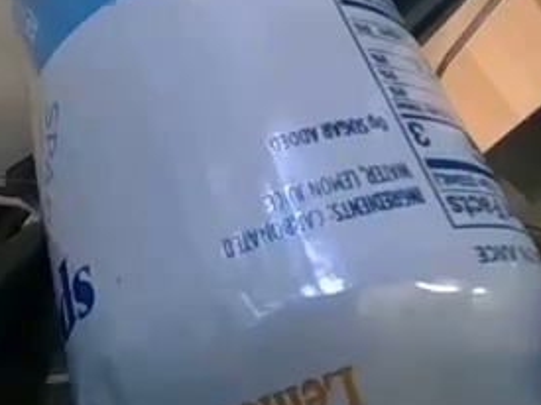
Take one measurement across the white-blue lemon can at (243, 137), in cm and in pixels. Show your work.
Real size: about 5.9 cm
Edge pixels: (38, 169), (448, 106)
Size in pixels = sqrt((448 - 38)^2 + (169 - 106)^2) = 415 px
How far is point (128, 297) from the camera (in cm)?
7.3
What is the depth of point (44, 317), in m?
0.093
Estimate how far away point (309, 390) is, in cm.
6.5
